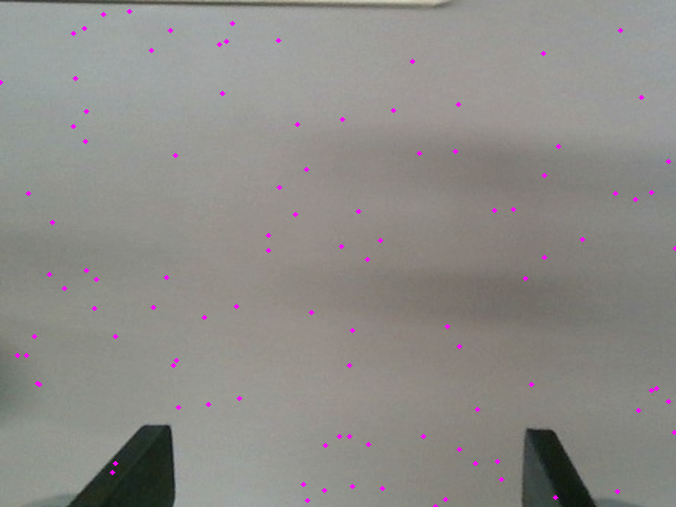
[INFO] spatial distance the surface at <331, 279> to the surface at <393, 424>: 12.8 cm
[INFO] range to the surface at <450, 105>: 38.0 cm
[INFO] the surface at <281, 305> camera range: 43.5 cm
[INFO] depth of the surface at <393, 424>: 46.3 cm
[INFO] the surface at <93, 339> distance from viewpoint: 45.4 cm
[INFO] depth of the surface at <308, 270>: 42.5 cm
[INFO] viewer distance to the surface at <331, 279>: 42.6 cm
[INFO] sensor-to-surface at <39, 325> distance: 45.3 cm
